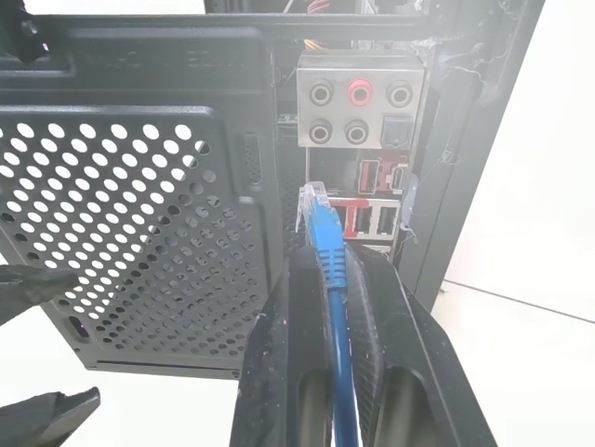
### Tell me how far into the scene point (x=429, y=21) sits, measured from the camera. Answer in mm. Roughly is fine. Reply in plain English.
The range from the camera to point (x=429, y=21) is 98 mm.

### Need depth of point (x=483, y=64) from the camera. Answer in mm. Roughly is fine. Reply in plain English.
The z-distance from the camera to point (x=483, y=64) is 101 mm.

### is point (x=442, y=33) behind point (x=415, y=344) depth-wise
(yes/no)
yes

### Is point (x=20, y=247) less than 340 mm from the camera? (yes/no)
yes

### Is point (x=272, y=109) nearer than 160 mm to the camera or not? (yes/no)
yes

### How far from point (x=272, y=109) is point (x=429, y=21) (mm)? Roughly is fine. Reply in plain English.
Measured point to point, point (x=429, y=21) and point (x=272, y=109) are 49 mm apart.

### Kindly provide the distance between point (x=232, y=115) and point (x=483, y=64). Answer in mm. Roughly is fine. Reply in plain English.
Measured in 3D, the distance from point (x=232, y=115) to point (x=483, y=64) is 74 mm.

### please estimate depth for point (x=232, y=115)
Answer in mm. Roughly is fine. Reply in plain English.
The z-distance from the camera to point (x=232, y=115) is 115 mm.

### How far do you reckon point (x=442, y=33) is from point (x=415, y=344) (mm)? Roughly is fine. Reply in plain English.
Measured point to point, point (x=442, y=33) and point (x=415, y=344) are 84 mm apart.

